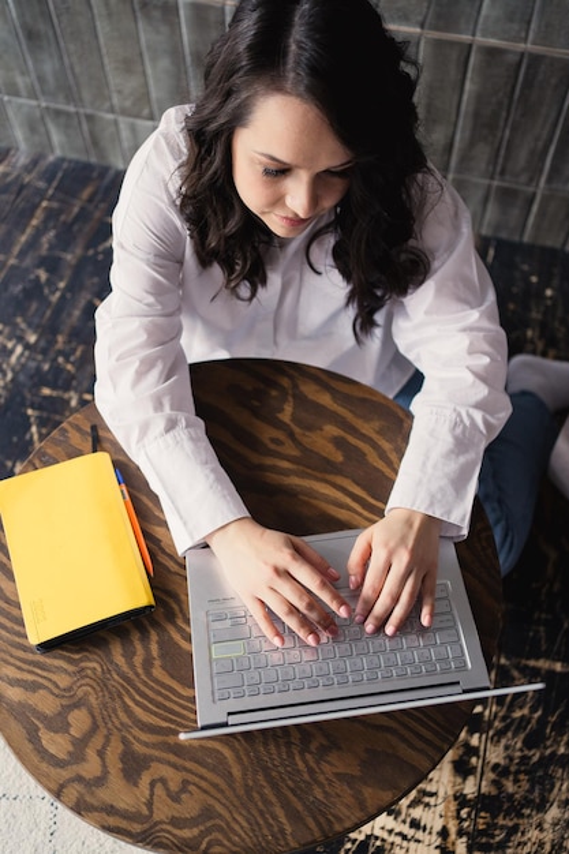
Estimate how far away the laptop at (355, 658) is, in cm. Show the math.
Edge pixels: (179, 735), (544, 685)
Physical size ≈ 40.3 cm
Apparent size = √((544 − 179)² + (735 − 685)²) = 368 px
Focal length ≈ 760 px
Depth = focal length × physical size ÷ apparent size = 760 × 40.3 ÷ 368 = 83.2 cm
